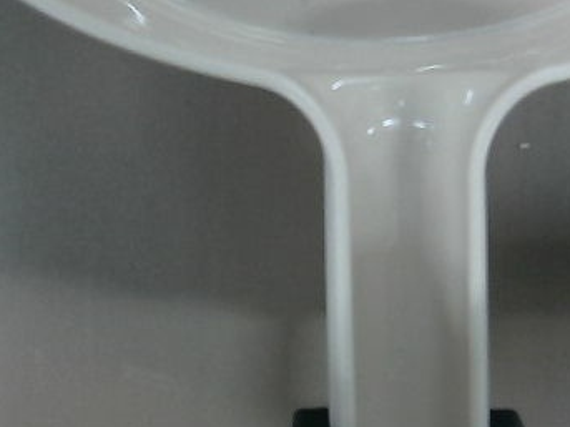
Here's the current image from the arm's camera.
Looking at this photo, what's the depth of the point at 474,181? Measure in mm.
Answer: About 148 mm.
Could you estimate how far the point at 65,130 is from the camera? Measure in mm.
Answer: 218 mm.
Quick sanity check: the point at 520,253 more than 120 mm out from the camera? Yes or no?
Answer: yes
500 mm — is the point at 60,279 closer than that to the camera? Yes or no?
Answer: yes
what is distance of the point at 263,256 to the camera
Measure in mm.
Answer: The depth is 220 mm.
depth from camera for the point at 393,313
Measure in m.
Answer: 0.152 m.
